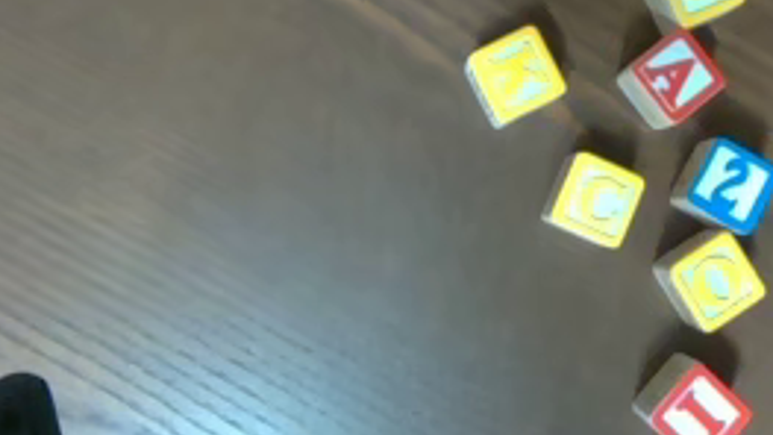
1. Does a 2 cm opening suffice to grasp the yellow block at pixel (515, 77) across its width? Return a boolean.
False
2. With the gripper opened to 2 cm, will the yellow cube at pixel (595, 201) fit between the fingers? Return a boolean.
False
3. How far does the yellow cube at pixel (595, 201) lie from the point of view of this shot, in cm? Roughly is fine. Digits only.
37
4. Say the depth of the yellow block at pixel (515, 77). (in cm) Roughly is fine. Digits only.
38
